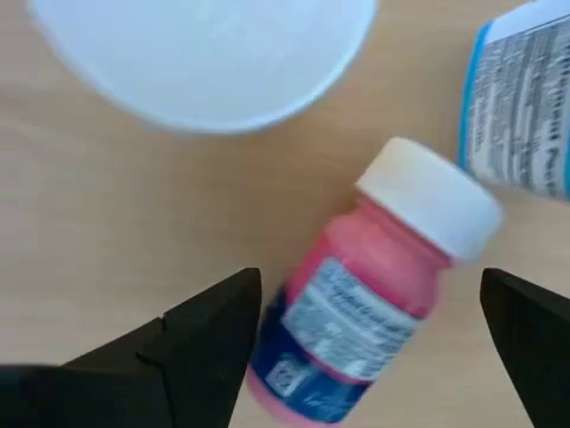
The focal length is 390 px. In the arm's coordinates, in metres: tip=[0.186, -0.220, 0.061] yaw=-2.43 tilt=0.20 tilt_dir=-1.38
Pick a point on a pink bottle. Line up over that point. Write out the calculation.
Pink bottle: pixel (350, 307)
Where the gripper would land: (376, 281)
Error right in the image ≈ -0.008 m
Error up in the image ≈ -0.001 m
Image right, in the arm's axes = (cos(yaw), sin(yaw)) = (cos(-2.43), sin(-2.43)) = (-0.757, -0.653)
Image up, in the arm's axes = (-sin(yaw), cos(yaw)) = (0.653, -0.757)
Move = error right * image right + error up * image up = -0.008 * (-0.757, -0.653) + (-0.001) * (0.653, -0.757) = (0.005, 0.006) m
Goal = tip + move = (0.186, -0.220) + (0.005, 0.006) = (0.191, -0.214) m
Length of the move = sqrt(0.005^2 + 0.006^2) = 0.008 m
Already lined up (within 0.02 m)? 0.008 < 0.02, so yes
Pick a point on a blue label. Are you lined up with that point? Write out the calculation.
Blue label: pixel (314, 394)
Where the gripper would land: (376, 281)
Error right in the image ≈ -0.018 m
Error up in the image ≈ -0.024 m
Image right, in the arm's axes = (cos(yaw), sin(yaw)) = (cos(-2.43), sin(-2.43)) = (-0.757, -0.653)
Image up, in the arm's axes = (-sin(yaw), cos(yaw)) = (0.653, -0.757)
Move = error right * image right + error up * image up = -0.018 * (-0.757, -0.653) + (-0.024) * (0.653, -0.757) = (-0.002, 0.030) m
Goal = tip + move = (0.186, -0.220) + (-0.002, 0.030) = (0.184, -0.190) m
Length of the move = sqrt((-0.002)^2 + 0.030^2) = 0.030 m
Lined up (within 0.02 m)? 0.030 >= 0.02, so no
